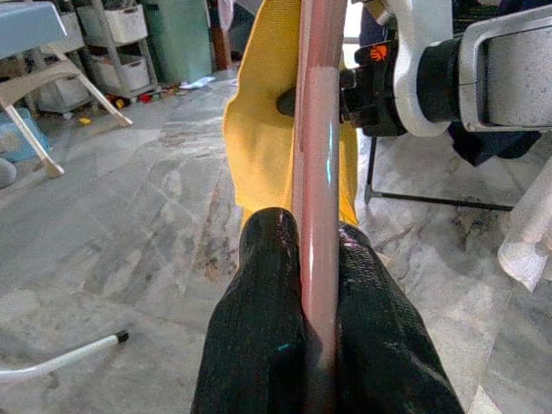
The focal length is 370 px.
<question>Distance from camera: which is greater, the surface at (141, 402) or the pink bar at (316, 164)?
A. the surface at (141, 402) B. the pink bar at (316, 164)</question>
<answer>A</answer>
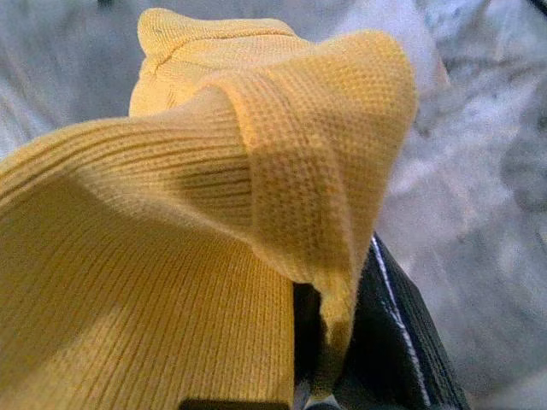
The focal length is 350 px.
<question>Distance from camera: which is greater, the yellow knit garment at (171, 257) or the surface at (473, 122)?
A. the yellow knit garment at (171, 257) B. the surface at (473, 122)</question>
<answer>B</answer>
